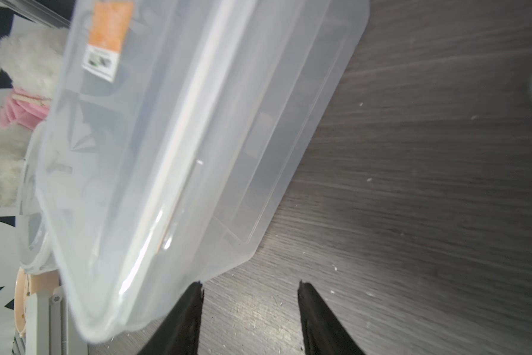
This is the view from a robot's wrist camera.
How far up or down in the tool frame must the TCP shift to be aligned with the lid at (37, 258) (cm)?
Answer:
Shift 6.8 centimetres down.
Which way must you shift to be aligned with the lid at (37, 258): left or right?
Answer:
Looks like left.
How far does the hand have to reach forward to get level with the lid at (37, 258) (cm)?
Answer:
It's 8.0 centimetres.
